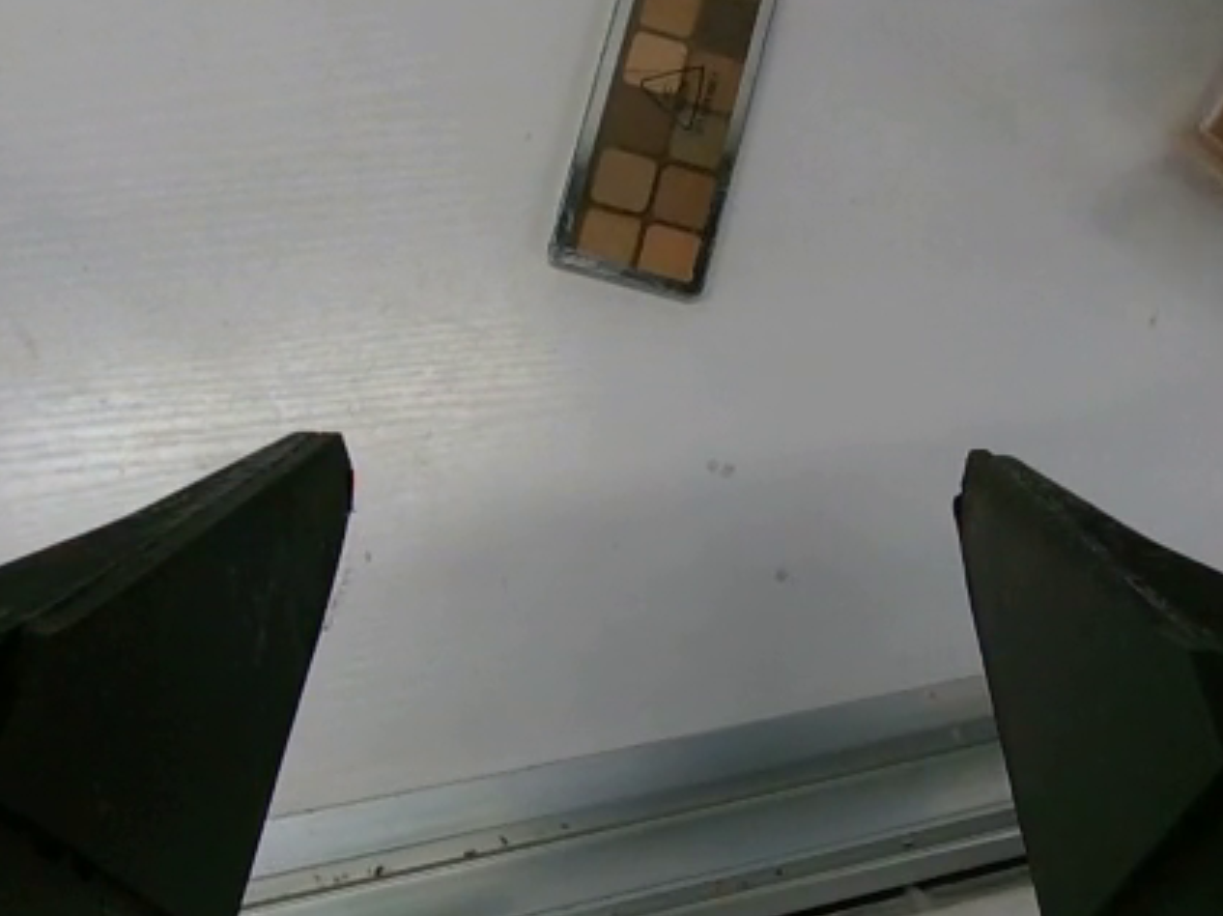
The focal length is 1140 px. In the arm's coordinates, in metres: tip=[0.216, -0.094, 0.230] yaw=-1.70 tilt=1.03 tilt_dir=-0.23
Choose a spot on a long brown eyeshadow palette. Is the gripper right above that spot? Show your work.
Long brown eyeshadow palette: pixel (670, 100)
Where the gripper would land: (565, 487)
Gap right in the image ~ 0.031 m
Gap up in the image ~ 0.128 m
Image right, in the arm's axes = (cos(yaw), sin(yaw)) = (cos(-1.70), sin(-1.70)) = (-0.129, -0.992)
Image up, in the arm's axes = (-sin(yaw), cos(yaw)) = (0.992, -0.129)
Move = gap right * image right + gap up * image up = 0.031 * (-0.129, -0.992) + 0.128 * (0.992, -0.129) = (0.123, -0.047) m
New position = tip + move = (0.216, -0.094) + (0.123, -0.047) = (0.339, -0.141) m
Length of the move = sqrt(0.123**2 + (-0.047)**2) = 0.132 m
Lined up (within 0.02 m)? 0.132 >= 0.02, so no
